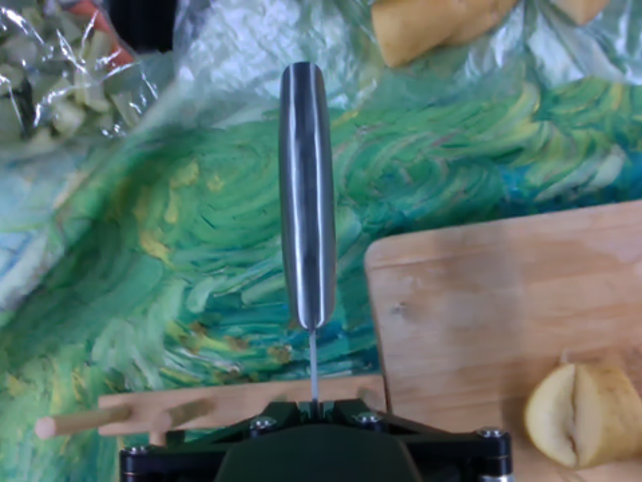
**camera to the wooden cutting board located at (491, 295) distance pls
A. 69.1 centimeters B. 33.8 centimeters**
B

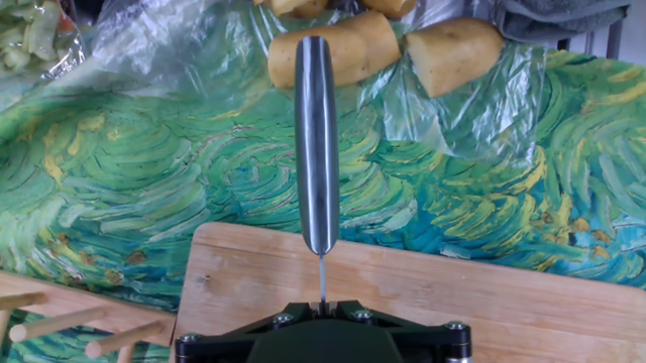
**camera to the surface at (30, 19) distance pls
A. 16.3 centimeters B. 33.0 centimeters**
B

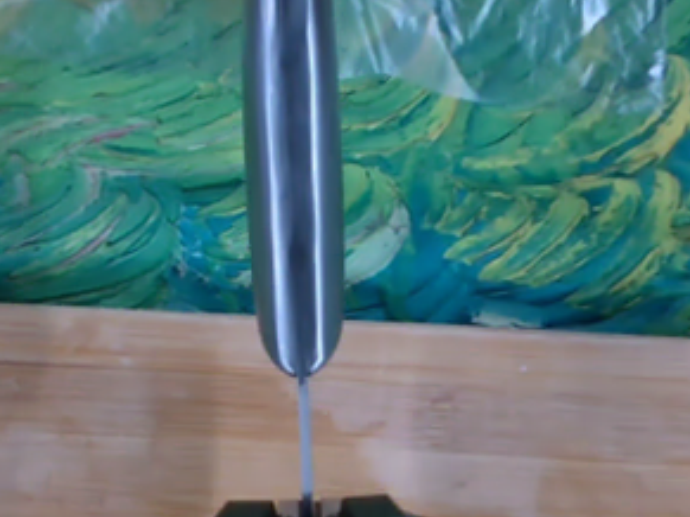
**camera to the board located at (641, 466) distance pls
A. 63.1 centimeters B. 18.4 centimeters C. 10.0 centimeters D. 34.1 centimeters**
D

